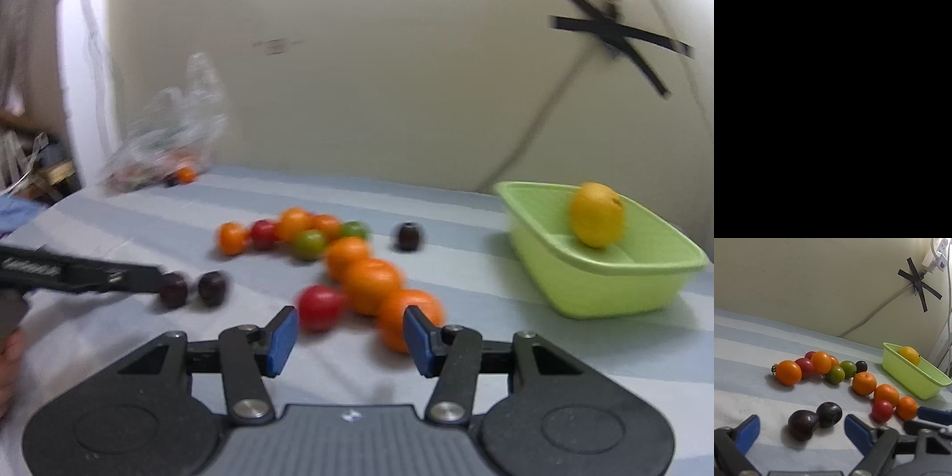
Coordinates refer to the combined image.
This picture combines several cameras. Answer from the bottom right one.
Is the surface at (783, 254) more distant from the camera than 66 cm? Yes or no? No.
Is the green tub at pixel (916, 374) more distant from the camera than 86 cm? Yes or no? No.
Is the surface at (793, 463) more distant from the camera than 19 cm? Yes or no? No.
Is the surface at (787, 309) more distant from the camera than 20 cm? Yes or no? Yes.
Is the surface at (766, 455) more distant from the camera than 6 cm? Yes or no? Yes.
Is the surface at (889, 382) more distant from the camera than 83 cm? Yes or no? No.
